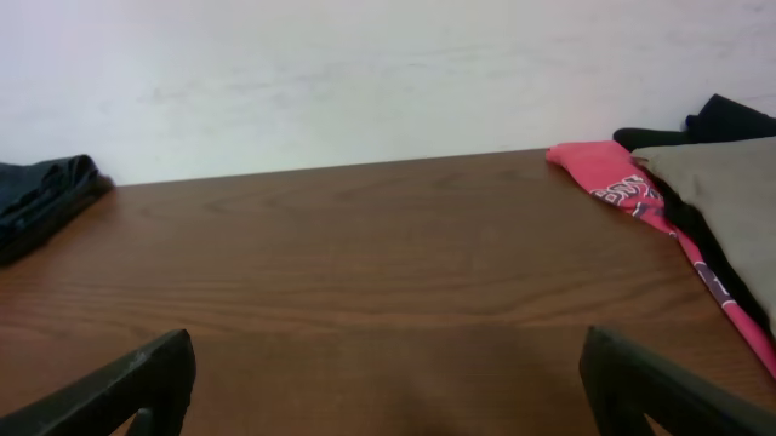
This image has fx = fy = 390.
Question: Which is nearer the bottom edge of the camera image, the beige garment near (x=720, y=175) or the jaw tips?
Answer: the jaw tips

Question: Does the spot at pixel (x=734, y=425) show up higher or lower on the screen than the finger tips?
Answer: lower

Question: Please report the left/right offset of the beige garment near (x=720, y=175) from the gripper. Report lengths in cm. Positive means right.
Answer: 33.1

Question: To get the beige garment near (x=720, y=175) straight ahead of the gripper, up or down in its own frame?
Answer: down

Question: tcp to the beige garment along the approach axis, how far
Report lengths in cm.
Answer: 29.9

